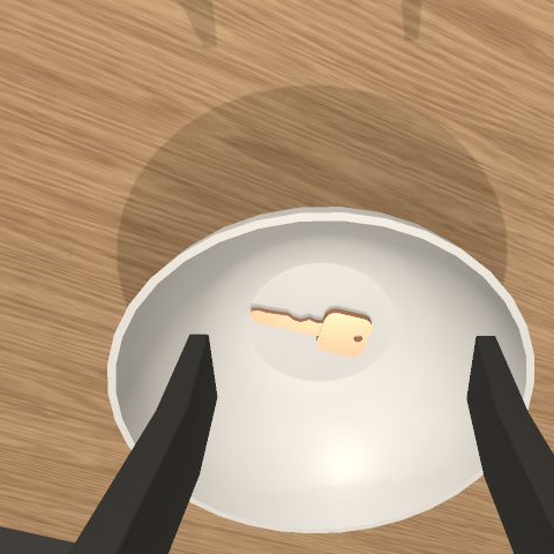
Distance from the fingertips to the surface at (95, 126): 5.8 inches.
From the hand's current position, the bowl at (309, 401) is to the left.
The side-to-side move that centers the gripper on the key at (326, 330) is 0.3 inches left.
Measured along the approach axis, the fingertips are short of the bowl at (309, 401) by 4.3 inches.
